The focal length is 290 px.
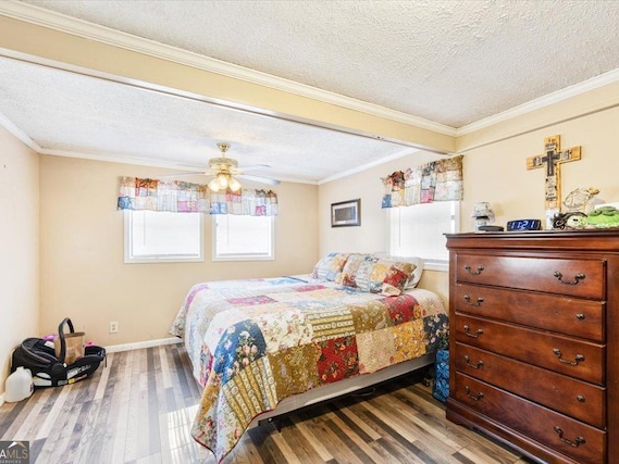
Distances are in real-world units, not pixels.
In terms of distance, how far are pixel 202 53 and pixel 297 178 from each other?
312 centimetres

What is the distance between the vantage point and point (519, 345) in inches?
71.2

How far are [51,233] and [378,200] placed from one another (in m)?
3.86

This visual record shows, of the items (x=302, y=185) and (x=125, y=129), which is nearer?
(x=125, y=129)

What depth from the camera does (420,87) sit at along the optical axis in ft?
6.60

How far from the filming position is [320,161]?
3726 mm

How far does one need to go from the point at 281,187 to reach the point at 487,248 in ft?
10.6

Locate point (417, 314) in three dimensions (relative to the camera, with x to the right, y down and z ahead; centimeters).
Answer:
(97, 75, 262)

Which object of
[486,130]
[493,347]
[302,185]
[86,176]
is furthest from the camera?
[302,185]

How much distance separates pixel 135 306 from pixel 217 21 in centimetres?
344

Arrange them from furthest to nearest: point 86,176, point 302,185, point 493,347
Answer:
point 302,185, point 86,176, point 493,347

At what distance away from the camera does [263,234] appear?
4.54 meters

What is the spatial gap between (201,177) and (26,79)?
7.25 feet

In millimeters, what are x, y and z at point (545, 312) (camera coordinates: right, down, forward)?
(1376, 470, 1688)

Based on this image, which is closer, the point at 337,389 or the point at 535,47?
the point at 535,47

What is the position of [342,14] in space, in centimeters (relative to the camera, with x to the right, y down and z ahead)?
(15, -101, 134)

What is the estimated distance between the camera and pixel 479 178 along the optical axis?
265 centimetres

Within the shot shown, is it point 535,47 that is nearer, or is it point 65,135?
point 535,47

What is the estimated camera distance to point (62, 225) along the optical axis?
10.8 feet

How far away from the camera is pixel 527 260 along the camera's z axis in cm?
178

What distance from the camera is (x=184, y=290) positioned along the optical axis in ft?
12.7

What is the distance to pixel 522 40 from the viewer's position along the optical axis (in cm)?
153

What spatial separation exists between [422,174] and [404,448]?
2.41 metres
